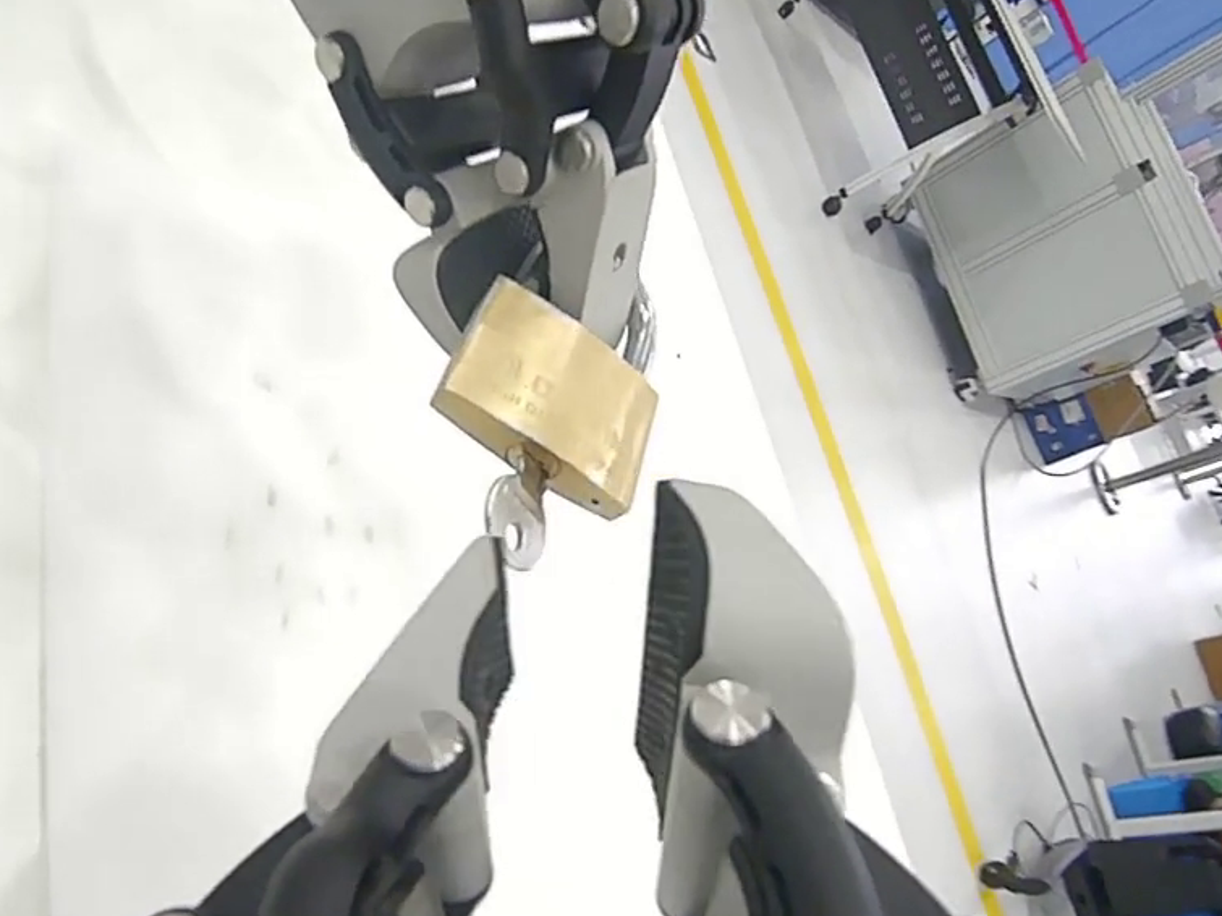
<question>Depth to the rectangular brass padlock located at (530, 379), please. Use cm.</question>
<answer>14.4</answer>
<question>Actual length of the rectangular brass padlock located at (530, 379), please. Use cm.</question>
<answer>4.1</answer>
